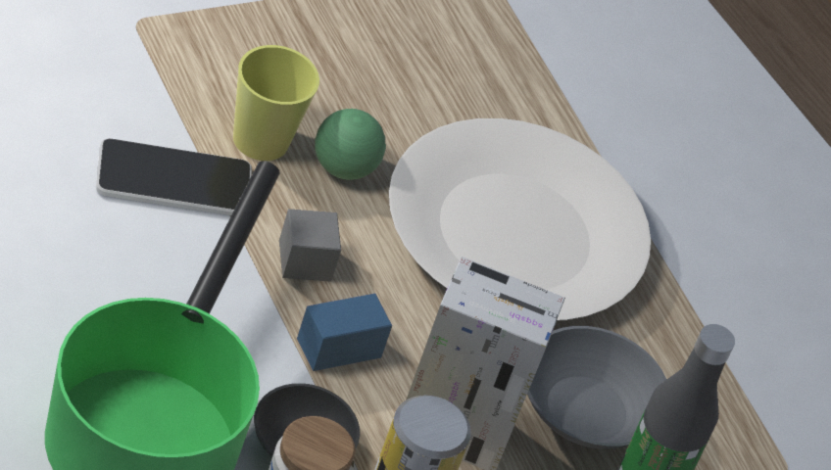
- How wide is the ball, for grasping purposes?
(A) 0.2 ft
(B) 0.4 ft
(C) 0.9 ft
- (A)
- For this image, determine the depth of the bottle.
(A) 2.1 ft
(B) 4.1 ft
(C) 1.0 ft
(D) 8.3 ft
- (D)
